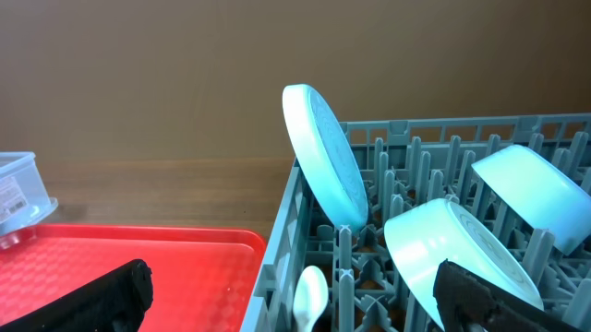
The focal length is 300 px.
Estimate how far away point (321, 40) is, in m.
0.519
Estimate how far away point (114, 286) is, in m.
0.076
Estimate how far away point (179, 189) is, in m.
0.552
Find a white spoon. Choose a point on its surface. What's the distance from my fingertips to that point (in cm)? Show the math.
Where the fingertips would meet: at (292, 275), depth ~ 9.5 cm
White spoon: at (310, 298), depth ~ 25.7 cm
Forward = object depth - fingertip depth = 25.7 - 9.5 = 16.2 cm
Right of the fingertips ~ 1.5 cm
Down from the fingertips ~ 8.0 cm
Total distance = sqrt(forward**2 + right**2 + down**2) = sqrt(16.2**2 + 1.5**2 + 8.0**2) = 18.1 cm
